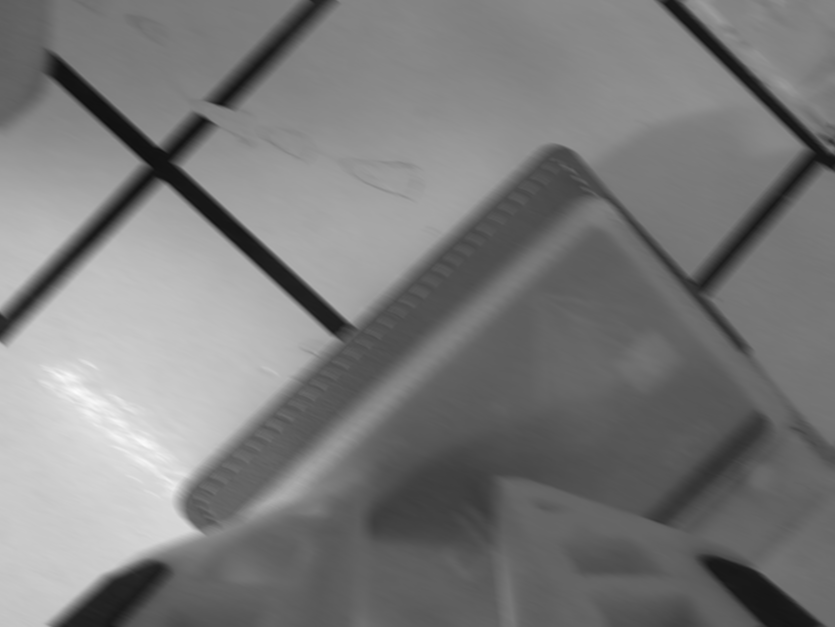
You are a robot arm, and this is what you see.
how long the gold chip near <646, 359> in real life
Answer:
About 0.012 meters.
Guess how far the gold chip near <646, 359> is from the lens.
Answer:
About 0.100 meters.
